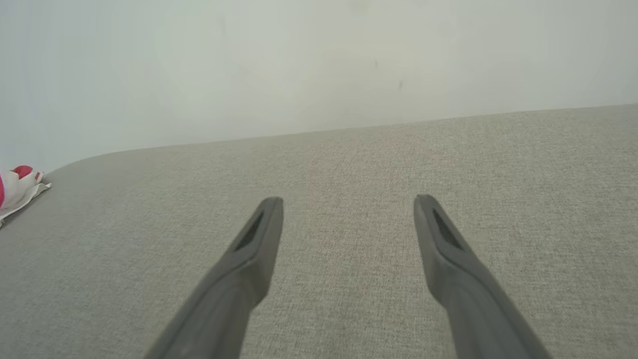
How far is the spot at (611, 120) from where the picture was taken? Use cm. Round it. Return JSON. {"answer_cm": 26}
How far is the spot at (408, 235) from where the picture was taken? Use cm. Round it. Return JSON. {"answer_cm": 19}
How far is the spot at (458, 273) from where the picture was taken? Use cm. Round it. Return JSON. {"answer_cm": 8}
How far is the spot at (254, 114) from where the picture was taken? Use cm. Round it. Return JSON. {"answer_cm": 62}
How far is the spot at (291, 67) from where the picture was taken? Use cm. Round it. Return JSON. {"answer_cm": 56}
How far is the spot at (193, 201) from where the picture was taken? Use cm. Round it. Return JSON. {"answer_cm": 30}
